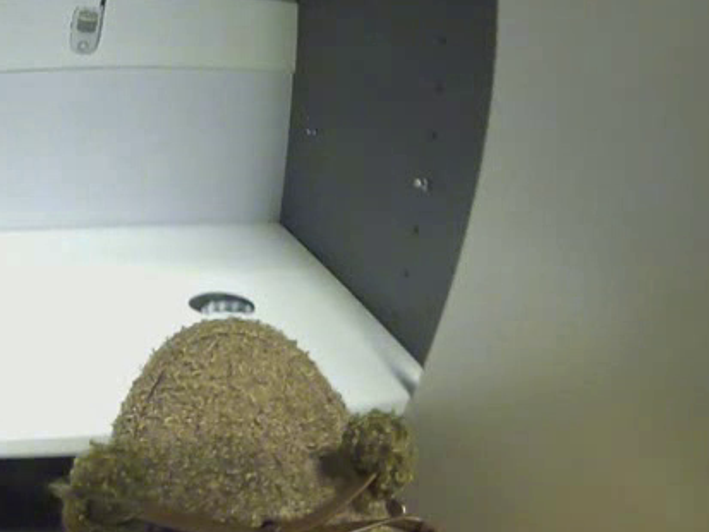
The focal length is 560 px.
<question>Determine whether point <539, 525> is located at a distance greater than 30cm from the camera. Format: JSON</question>
<answer>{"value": false}</answer>
<question>Roughly how far is point <100, 4> from point <301, 71> in the actual scene in centimetres? Format: JSON</question>
<answer>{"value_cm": 17.9}</answer>
<question>how far apart point <539, 525> and point <601, 344>
Use centimetres. Format: JSON</question>
<answer>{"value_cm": 9.7}</answer>
<question>Can you tell me which is farther away, point <393, 115> or point <601, 344>? Format: JSON</question>
<answer>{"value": "point <393, 115>"}</answer>
<question>When you look at this photo, can you tell me which of the two, point <301, 71> or point <306, 304>, is positioned farther away from the camera that took it? Format: JSON</question>
<answer>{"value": "point <301, 71>"}</answer>
